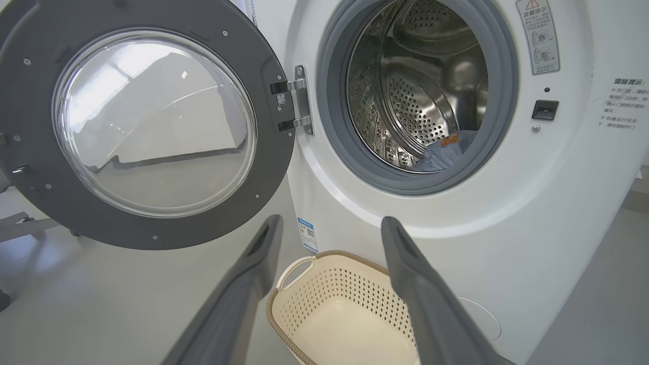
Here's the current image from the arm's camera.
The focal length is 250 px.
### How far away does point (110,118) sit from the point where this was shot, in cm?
About 33.5 centimeters from the camera.

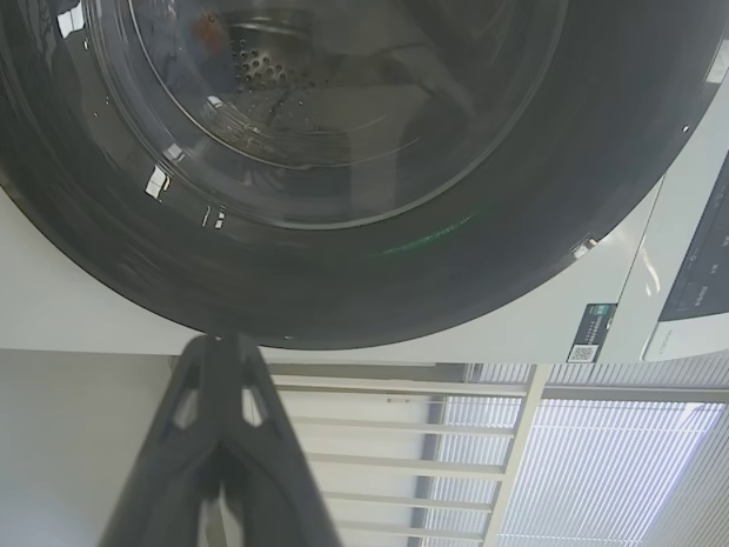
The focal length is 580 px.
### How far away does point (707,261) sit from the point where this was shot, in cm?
About 45.6 centimeters from the camera.

